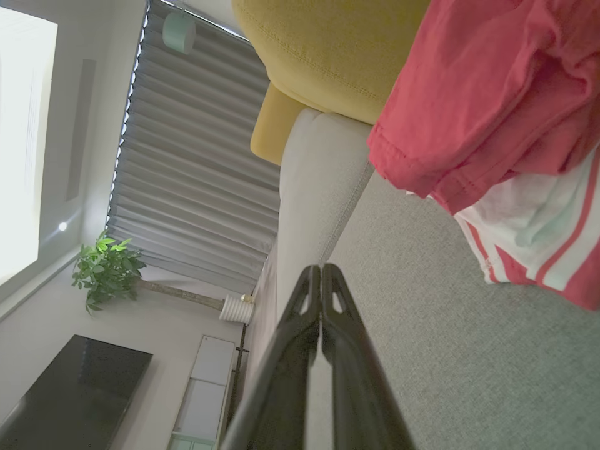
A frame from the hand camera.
The camera sees the potted plant at (105, 272) at a depth of 3.33 m.
From the garment at (517, 112) to the potted plant at (105, 272) it is 3.90 m.
In this image, the depth of the garment at (517, 112) is roughly 0.13 m.
Measured in 3D, the distance from the point at (427, 234) to the point at (62, 104) is 3.80 m.
Seen from the camera, of the point at (62, 104) and the point at (155, 408) the further one is the point at (62, 104).
From the camera's viewpoint, the farther of the point at (427, 234) and the point at (137, 177) is the point at (137, 177).
